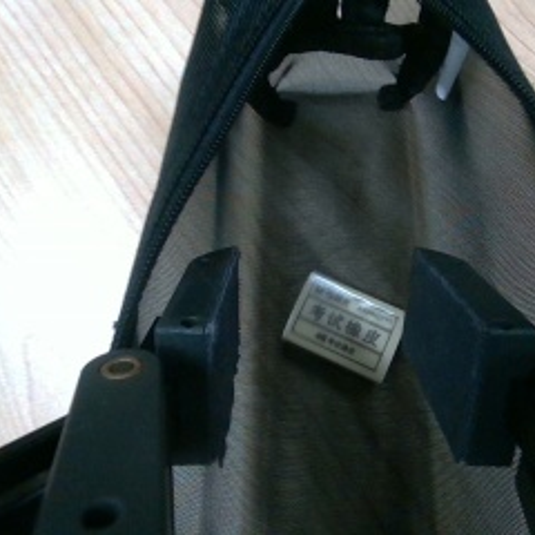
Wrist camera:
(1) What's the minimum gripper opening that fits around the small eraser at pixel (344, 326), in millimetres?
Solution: 23 millimetres
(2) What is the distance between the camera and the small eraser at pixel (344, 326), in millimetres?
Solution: 151 millimetres
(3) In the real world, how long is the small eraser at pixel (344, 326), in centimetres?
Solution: 3 centimetres
